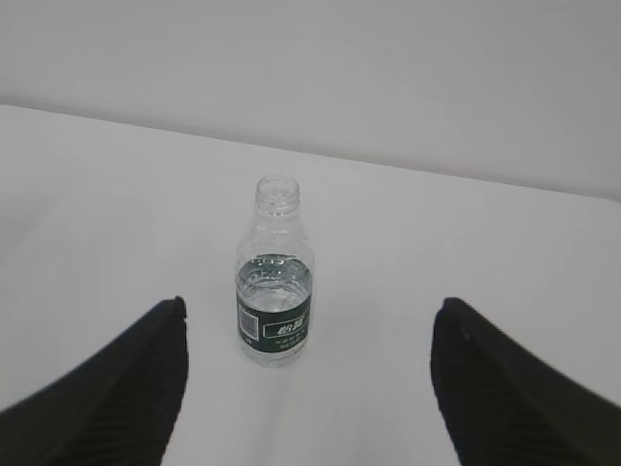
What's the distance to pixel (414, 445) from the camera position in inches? 14.2 inches
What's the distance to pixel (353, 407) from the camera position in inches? 15.0 inches
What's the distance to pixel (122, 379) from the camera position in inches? 3.1 inches
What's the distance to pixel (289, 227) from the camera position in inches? 13.0 inches
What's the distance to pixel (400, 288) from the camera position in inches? 18.8 inches
